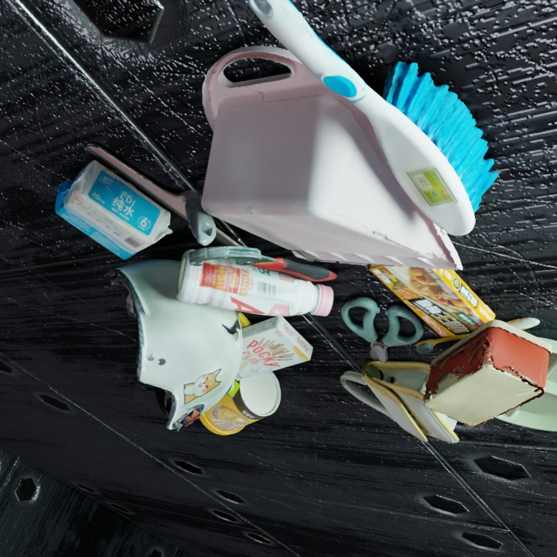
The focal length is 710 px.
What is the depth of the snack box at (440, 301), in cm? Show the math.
Endpoints: (369, 268), (495, 317)
Real size ≈ 16.0 cm
Size in pixels = sqrt((495 - 369)^2 + (317 - 268)^2) = 135 px
Distance = focal length * real size / size in pixels = 710 * 16.0 / 135 = 84.1 cm
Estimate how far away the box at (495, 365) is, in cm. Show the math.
Endpoints: (425, 404), (548, 344)
Real size ≈ 16.8 cm
Size in pixels = sqrt((548 - 425)^2 + (404 - 344)^2) = 137 px
Distance = focal length * real size / size in pixels = 710 * 16.8 / 137 = 87.1 cm
